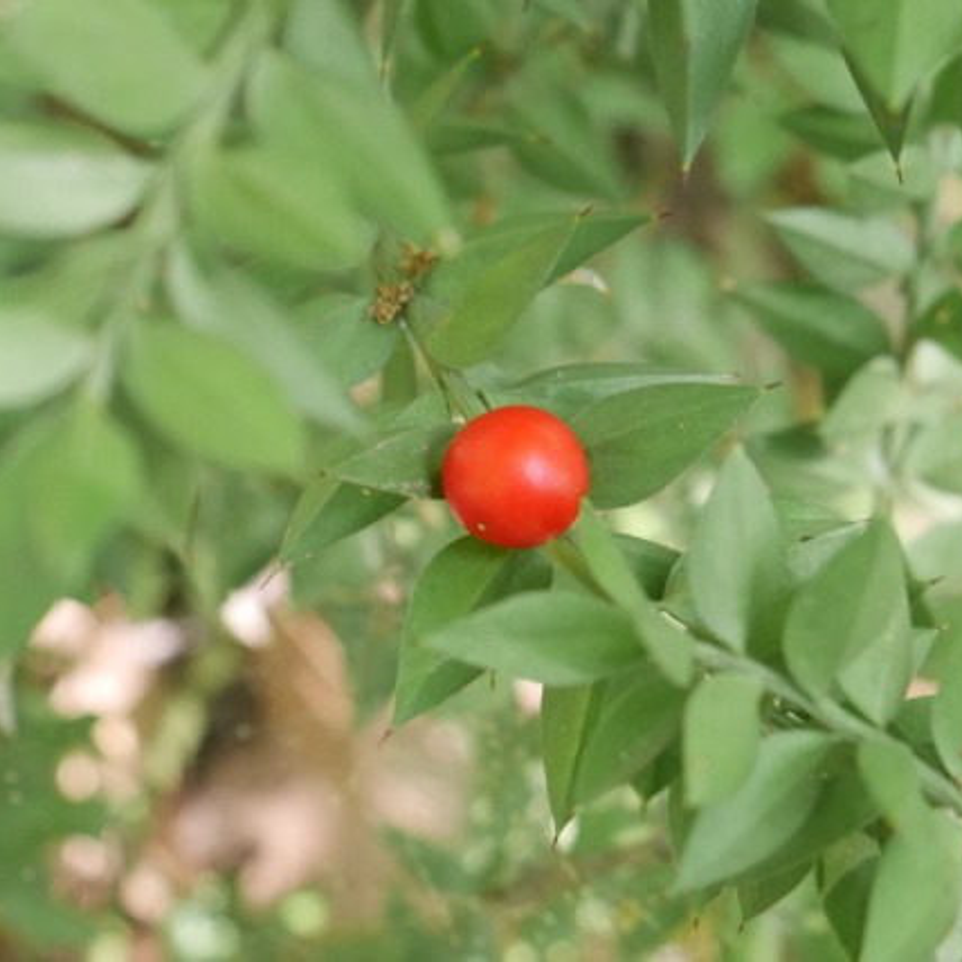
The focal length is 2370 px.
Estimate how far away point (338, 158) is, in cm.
16.7
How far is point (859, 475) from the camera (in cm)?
31.0
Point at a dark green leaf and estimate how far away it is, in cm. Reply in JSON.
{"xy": [14, 176], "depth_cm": 16.5}
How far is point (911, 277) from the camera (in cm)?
29.4
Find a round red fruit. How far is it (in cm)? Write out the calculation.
Pixel: (515, 477)
Endpoints: (441, 473), (590, 479)
Apparent span = sqrt((590 - 441)**2 + (479 - 473)**2) = 149 px
Real span ~ 1.2 cm
Depth = focal length * real span / apparent span = 2370 * 1.2 / 149 = 19.1 cm
